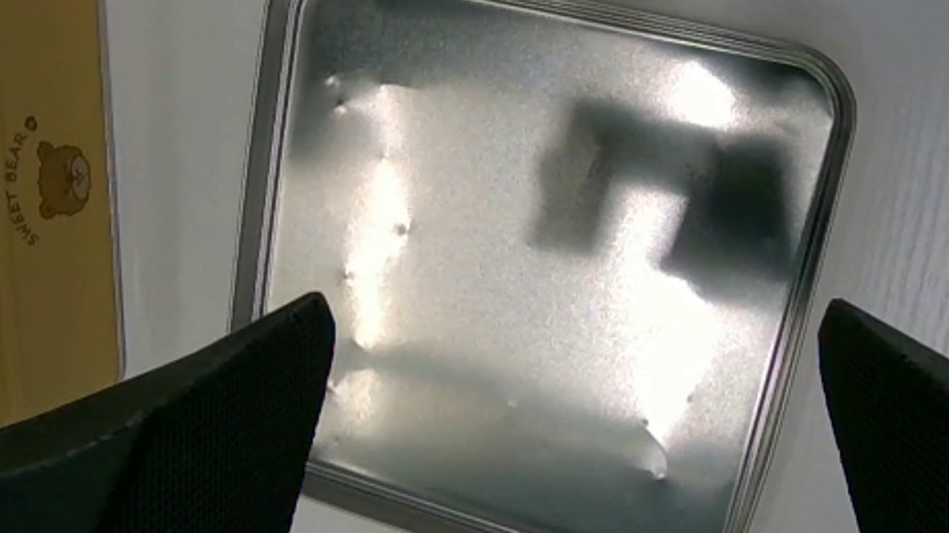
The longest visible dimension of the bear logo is 2.3 centimeters.
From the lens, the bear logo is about 27.2 centimeters away.
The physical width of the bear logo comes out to 1.7 centimeters.
